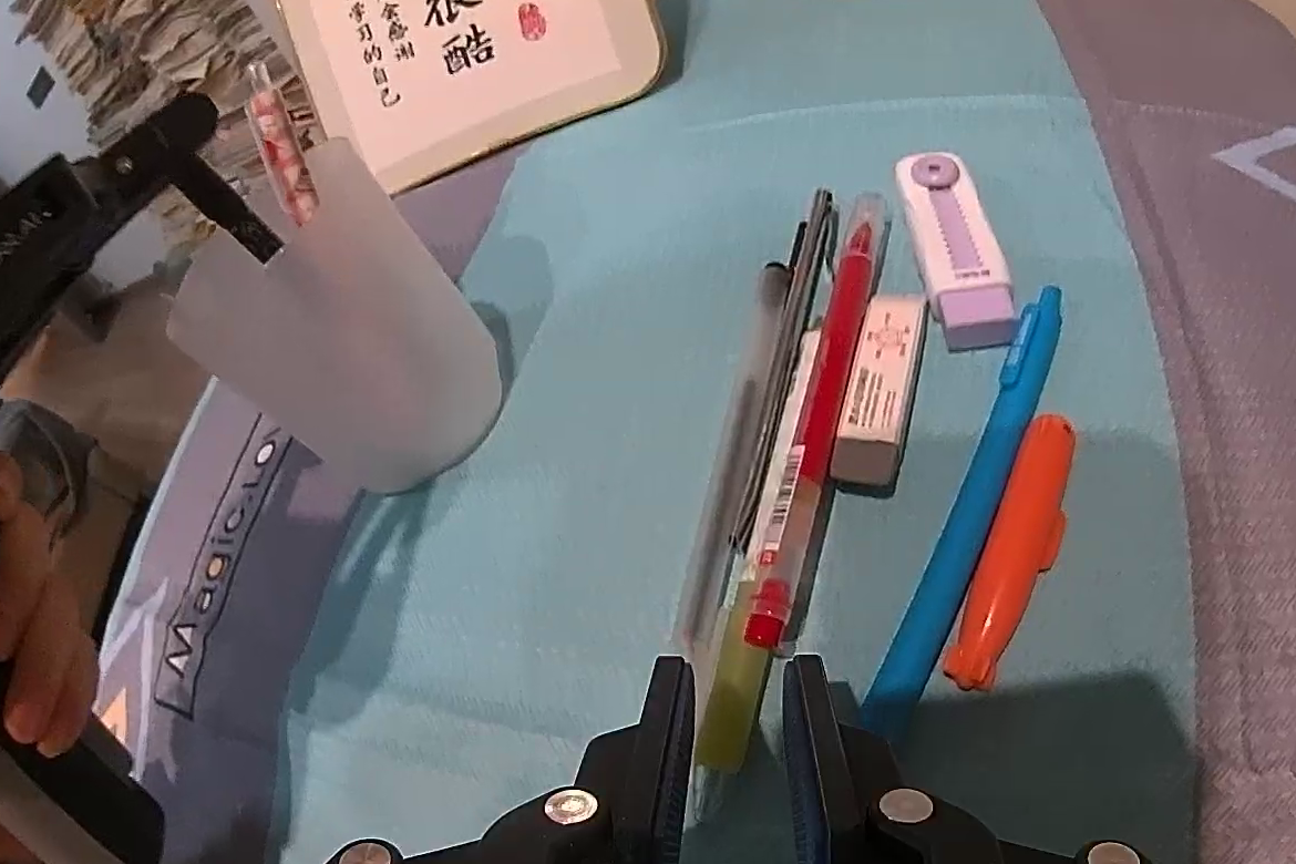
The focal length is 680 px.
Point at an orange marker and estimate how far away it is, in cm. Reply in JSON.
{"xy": [1015, 553], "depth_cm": 13.9}
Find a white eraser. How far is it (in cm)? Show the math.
Position in the image: (882, 392)
Edges: (848, 386), (914, 399)
Size in the image = sqrt((914 - 848)**2 + (399 - 386)**2) = 67 px
True size ~ 1.7 cm
Distance from the camera = focal length * true size / size in the image = 680 * 1.7 / 67 = 17.3 cm
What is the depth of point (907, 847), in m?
0.07
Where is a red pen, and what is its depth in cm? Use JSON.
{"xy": [821, 409], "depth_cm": 16.5}
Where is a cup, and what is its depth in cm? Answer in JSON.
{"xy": [350, 364], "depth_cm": 16.0}
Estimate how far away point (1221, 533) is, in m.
0.14
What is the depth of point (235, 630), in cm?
19.9
